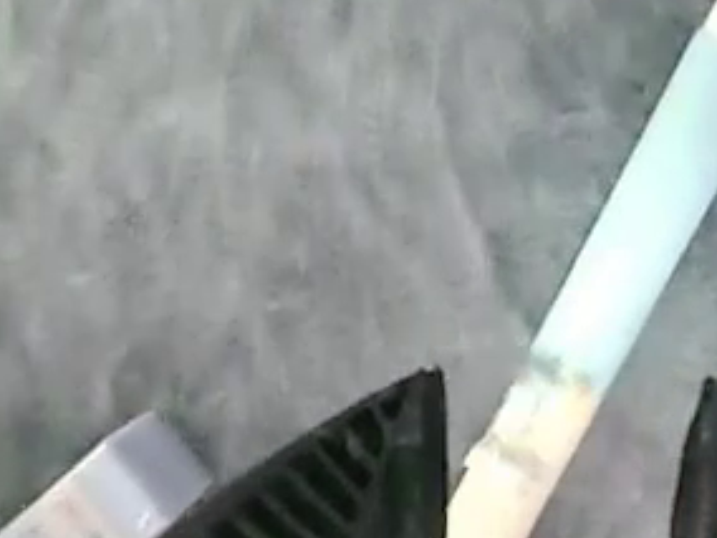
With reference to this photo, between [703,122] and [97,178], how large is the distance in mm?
97

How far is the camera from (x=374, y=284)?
175 millimetres

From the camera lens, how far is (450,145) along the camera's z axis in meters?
0.166

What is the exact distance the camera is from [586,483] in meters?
0.167

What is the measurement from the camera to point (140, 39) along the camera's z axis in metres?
0.182

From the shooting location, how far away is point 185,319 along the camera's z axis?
0.189 metres

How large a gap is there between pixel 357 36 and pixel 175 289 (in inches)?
2.01

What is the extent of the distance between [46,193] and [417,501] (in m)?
0.099

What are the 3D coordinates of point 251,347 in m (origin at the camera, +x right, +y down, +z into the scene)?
(-0.017, 0.012, 0.185)

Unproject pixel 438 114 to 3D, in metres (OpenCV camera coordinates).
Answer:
(0.011, -0.022, 0.166)

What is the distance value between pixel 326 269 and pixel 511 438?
0.039 meters

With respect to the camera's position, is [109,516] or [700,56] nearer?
[700,56]

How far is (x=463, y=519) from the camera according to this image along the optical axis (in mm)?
166

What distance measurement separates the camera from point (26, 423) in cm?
20.4

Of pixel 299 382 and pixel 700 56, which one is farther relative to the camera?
pixel 299 382

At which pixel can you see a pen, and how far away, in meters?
(675, 162), 0.147 meters

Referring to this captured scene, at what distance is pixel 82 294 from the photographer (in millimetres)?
195
